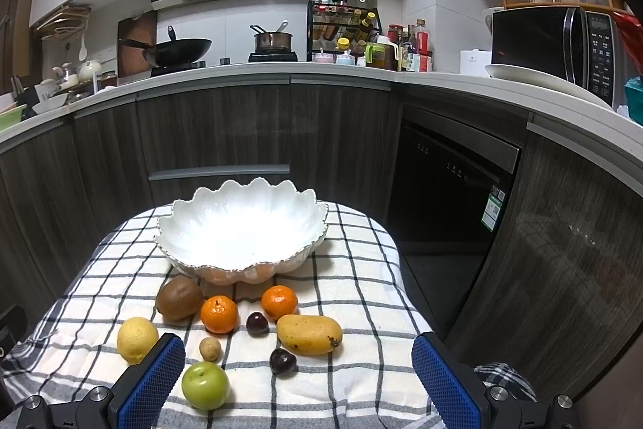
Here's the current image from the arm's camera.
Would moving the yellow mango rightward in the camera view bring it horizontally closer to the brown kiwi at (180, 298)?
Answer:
no
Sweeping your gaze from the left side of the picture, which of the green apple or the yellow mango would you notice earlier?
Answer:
the green apple
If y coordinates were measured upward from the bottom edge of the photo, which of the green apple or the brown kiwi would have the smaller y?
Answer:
the green apple
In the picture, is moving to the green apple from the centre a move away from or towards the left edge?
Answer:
towards
